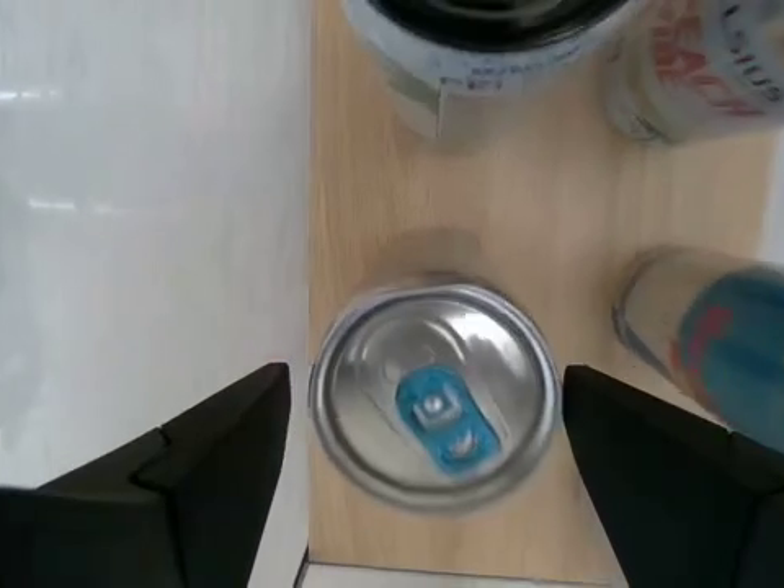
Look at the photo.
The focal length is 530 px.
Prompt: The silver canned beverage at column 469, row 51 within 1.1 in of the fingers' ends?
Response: No

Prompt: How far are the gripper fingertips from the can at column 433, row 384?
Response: About 0.1 cm

